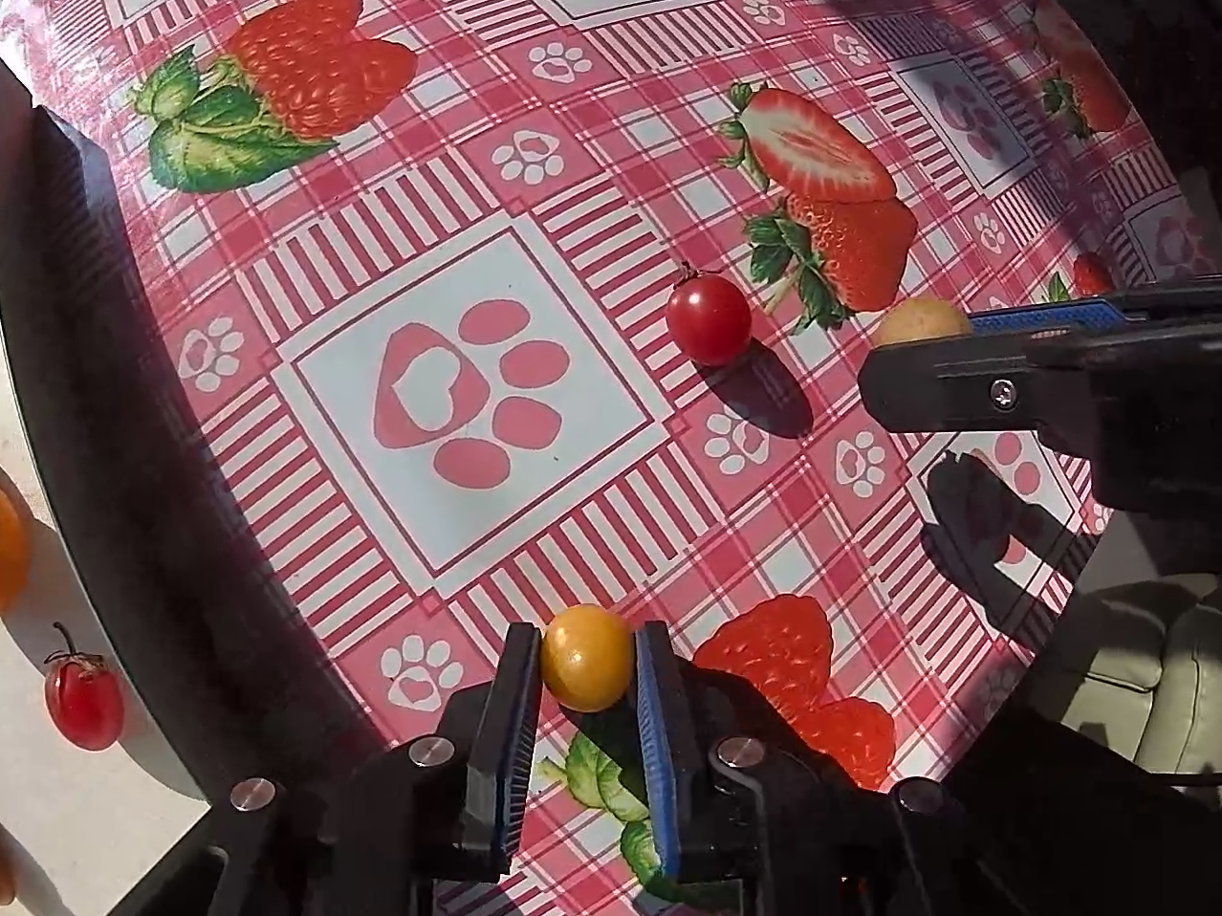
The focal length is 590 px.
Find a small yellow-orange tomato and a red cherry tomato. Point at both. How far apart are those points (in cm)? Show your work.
Small yellow-orange tomato: at (587, 658), depth ≈ 10.9 cm
Red cherry tomato: at (709, 316), depth ≈ 12.8 cm
Offset in the image plane ≈ 7.6 cm
Depth offset = 12.8 - 10.9 = 1.9 cm
Total distance = √(offset in the image plane² + depth offset²) = √(7.6² + 1.9²) = 7.8 cm
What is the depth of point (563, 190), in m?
0.142
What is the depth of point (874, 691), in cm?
14.9
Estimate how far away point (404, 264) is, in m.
0.133
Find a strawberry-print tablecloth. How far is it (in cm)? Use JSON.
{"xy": [486, 150], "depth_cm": 13.9}
